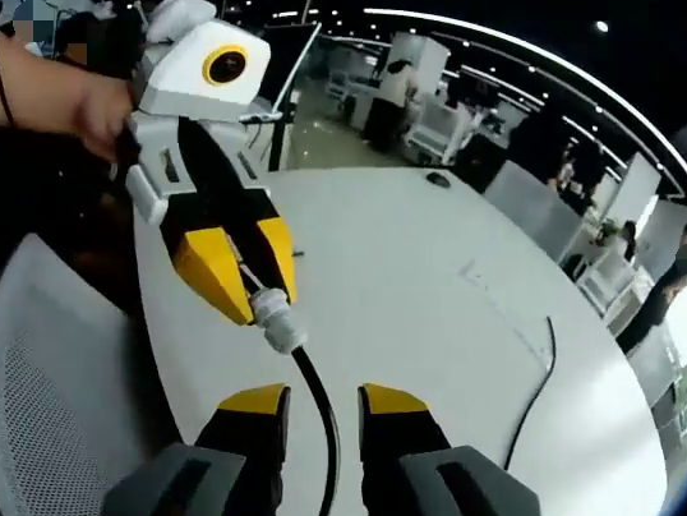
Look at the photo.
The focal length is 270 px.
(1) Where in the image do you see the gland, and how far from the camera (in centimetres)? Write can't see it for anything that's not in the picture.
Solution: (272, 319), 12 centimetres
